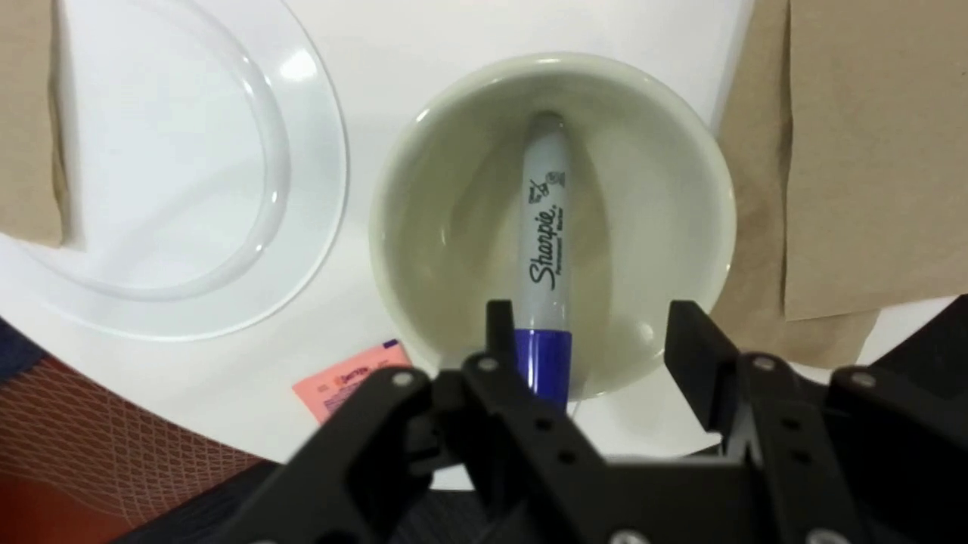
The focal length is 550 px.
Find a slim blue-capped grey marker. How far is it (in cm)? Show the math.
Location: (543, 256)
Opposite edges: (520, 263), (566, 262)
Apparent span = sqrt((566 - 520)^2 + (263 - 262)^2) = 46 px
Actual span ≈ 1.8 cm
Depth = focal length * actual span / apparent span = 550 * 1.8 / 46 = 21.5 cm
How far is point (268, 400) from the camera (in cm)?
30.0
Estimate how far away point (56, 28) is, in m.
0.222
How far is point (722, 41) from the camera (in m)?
0.232
